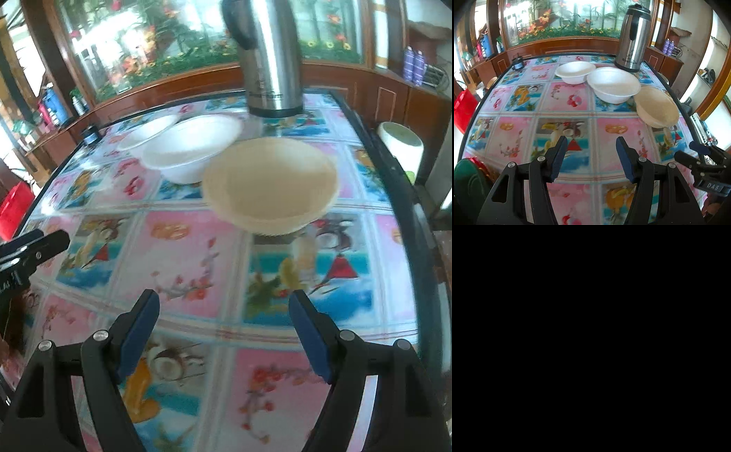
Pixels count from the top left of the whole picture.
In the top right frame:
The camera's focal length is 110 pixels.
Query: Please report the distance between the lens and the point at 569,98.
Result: The estimated depth of the point at 569,98 from the camera is 0.295 m.
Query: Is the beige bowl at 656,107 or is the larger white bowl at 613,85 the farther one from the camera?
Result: From the camera's viewpoint, the farther of the beige bowl at 656,107 and the larger white bowl at 613,85 is the larger white bowl.
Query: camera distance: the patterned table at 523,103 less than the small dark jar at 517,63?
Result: yes
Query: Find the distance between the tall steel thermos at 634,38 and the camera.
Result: The range from the camera to the tall steel thermos at 634,38 is 0.291 m.
